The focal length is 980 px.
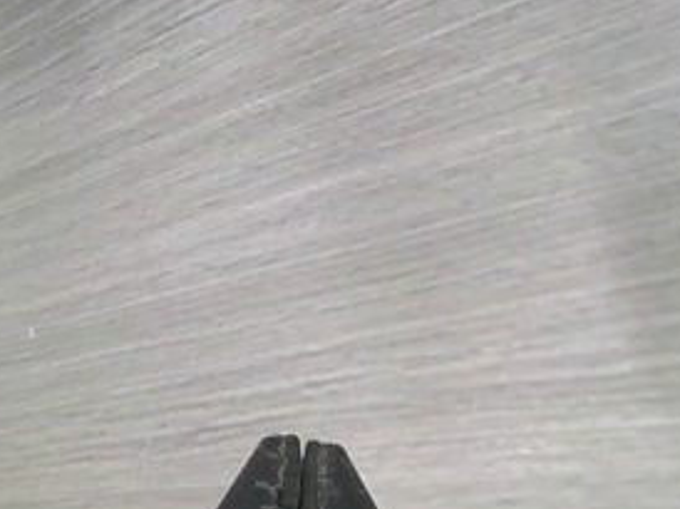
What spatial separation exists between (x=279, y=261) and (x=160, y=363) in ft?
0.226

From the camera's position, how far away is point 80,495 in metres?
0.385

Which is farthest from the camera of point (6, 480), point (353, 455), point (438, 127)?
point (6, 480)

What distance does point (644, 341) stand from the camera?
253 mm

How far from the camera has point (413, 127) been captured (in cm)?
27.9

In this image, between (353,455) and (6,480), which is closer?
(353,455)

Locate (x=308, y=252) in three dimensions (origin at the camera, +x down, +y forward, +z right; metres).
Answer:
(0.000, 0.305, -0.010)

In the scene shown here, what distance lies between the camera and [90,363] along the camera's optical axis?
1.207 ft

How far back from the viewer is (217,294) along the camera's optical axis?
0.328m

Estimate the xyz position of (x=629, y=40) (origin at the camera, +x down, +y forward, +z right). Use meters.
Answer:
(-0.052, 0.244, 0.070)

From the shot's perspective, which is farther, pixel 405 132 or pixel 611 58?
pixel 405 132

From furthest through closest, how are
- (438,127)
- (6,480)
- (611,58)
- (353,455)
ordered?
(6,480)
(353,455)
(438,127)
(611,58)

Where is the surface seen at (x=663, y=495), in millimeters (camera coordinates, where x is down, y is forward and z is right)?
(65, 256, 87)

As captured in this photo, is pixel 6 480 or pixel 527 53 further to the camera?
pixel 6 480

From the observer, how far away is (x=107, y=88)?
339 mm

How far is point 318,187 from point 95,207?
0.319 ft

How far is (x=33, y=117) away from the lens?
361mm

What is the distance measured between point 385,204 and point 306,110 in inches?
1.51

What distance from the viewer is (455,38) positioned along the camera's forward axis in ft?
0.879

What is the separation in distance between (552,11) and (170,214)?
0.146 meters

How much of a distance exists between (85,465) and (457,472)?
0.166m

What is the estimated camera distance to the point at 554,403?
269 mm

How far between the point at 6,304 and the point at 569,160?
0.239 meters
